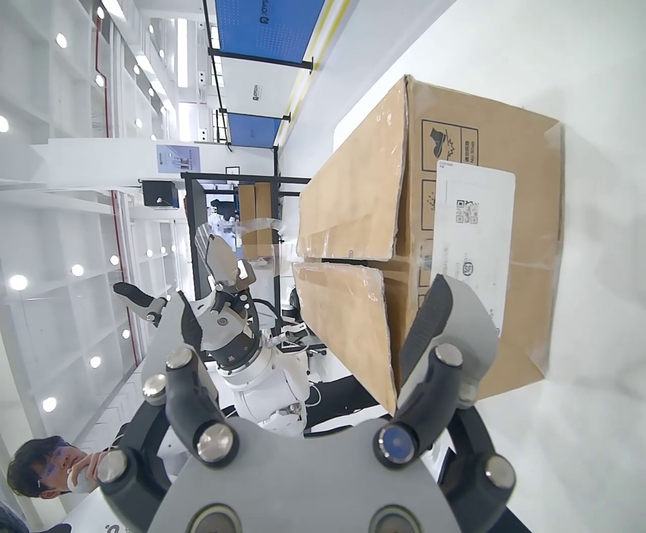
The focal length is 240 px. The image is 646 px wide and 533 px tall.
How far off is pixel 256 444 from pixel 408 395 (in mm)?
43

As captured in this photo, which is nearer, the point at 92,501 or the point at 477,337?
the point at 477,337

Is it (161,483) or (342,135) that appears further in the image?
(342,135)

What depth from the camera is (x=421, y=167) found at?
0.538 feet

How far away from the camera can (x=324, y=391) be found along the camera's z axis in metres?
0.87

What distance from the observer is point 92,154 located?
304.1 cm

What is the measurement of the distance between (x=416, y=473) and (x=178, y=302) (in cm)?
9.8

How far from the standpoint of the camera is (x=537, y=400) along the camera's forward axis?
0.752 ft

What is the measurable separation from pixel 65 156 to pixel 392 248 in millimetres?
4596

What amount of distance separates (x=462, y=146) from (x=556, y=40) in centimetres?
15.5

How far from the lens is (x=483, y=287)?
189 mm

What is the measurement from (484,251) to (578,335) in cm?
11.6

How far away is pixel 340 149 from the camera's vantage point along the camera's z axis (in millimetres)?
263

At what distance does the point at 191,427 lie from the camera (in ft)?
0.20

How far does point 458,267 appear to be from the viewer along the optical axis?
181mm

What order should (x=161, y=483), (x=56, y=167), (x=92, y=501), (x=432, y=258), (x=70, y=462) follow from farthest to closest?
(x=56, y=167) → (x=70, y=462) → (x=92, y=501) → (x=432, y=258) → (x=161, y=483)

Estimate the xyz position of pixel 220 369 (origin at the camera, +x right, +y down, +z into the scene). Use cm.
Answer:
(-12.4, 13.3, 30.5)

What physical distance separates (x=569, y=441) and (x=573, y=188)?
8.74 inches

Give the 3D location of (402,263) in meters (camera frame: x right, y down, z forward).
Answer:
(0.060, 0.001, 0.177)

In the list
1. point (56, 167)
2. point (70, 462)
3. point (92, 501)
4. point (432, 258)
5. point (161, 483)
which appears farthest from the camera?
point (56, 167)

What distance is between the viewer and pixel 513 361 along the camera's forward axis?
20.9 cm

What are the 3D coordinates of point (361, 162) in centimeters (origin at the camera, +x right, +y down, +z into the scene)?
(3.7, -8.8, 21.5)

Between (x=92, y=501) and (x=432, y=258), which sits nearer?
(x=432, y=258)
